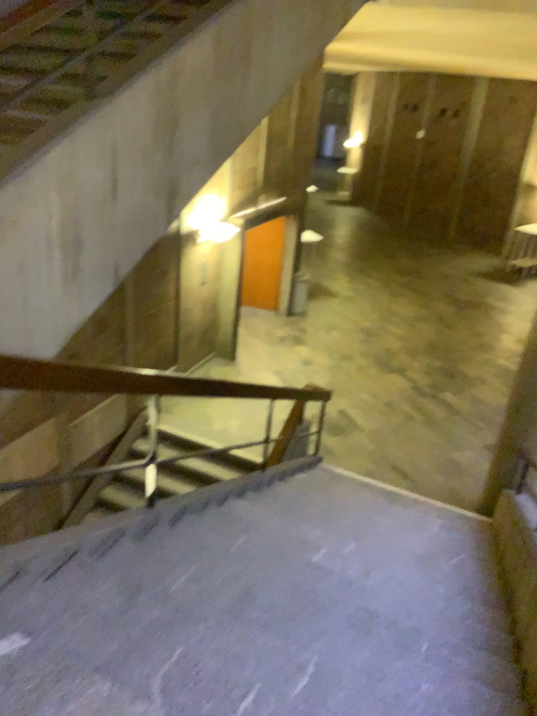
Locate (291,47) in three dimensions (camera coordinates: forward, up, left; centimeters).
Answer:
(393, 199, -15)

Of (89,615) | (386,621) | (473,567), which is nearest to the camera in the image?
(89,615)

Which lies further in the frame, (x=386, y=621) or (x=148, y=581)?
(x=386, y=621)

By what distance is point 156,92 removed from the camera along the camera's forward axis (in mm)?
2736

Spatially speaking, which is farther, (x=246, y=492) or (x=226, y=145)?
(x=246, y=492)

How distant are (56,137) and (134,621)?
184 cm

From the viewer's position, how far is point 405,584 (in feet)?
11.2

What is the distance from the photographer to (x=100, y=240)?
8.57ft

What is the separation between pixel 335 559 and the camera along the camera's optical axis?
352 cm

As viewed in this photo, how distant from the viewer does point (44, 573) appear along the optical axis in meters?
2.31

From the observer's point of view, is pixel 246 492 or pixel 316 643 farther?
pixel 246 492

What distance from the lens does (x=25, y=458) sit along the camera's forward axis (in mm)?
2285

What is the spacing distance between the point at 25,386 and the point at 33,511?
2.02 feet

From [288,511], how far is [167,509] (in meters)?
1.06

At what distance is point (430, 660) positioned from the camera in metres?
2.54

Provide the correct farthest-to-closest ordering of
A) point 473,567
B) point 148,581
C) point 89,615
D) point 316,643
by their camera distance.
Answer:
point 473,567, point 148,581, point 316,643, point 89,615

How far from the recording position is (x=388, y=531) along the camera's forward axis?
14.7 ft

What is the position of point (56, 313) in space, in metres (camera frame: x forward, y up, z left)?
(2.45, 0.15, 0.86)

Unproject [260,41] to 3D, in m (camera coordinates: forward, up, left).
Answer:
(3.51, 1.80, 0.04)

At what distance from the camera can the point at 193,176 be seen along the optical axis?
3225mm

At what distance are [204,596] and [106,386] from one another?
0.99m

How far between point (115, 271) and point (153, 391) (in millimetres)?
595

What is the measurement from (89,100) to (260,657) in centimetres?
229
